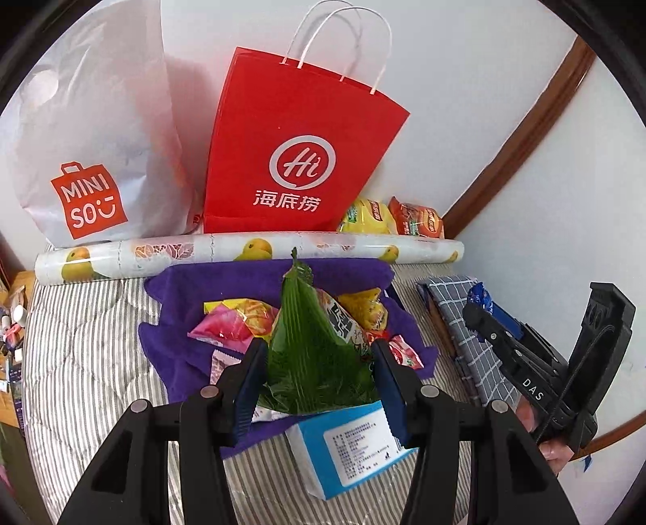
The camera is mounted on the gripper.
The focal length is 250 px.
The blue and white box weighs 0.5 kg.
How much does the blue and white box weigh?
0.5 kg
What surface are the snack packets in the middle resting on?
They are on a purple cloth spread over a striped, quilted mattress or pad.
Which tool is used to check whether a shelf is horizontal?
A spirit level
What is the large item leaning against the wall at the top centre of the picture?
It is a red paper shopping bag with white handles.
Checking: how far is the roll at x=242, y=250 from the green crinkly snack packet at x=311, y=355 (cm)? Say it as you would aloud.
twenty-four centimetres
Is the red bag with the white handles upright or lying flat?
Upright
